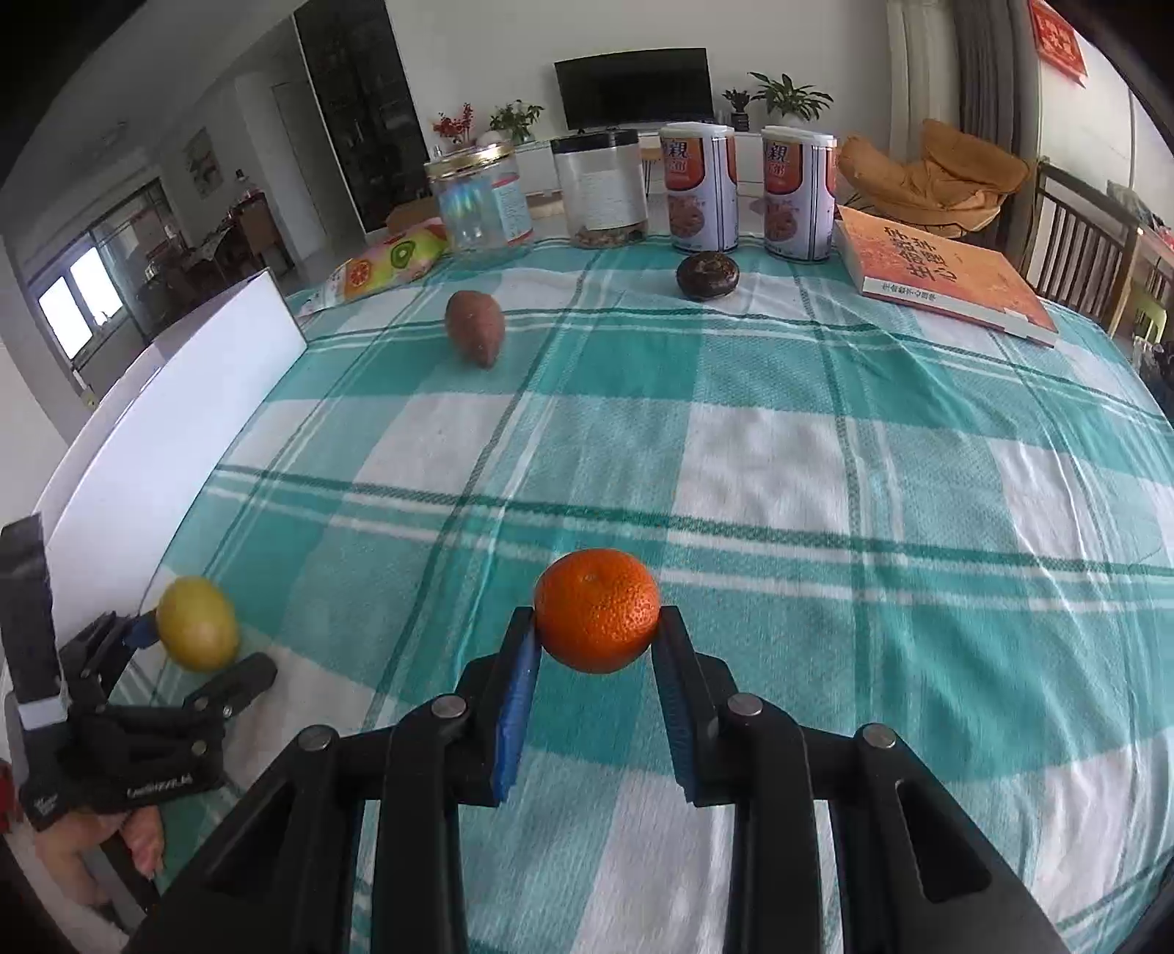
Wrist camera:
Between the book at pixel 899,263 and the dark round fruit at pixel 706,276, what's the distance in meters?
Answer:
0.171 m
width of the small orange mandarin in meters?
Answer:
0.030 m
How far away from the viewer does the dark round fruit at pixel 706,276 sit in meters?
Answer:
0.282 m
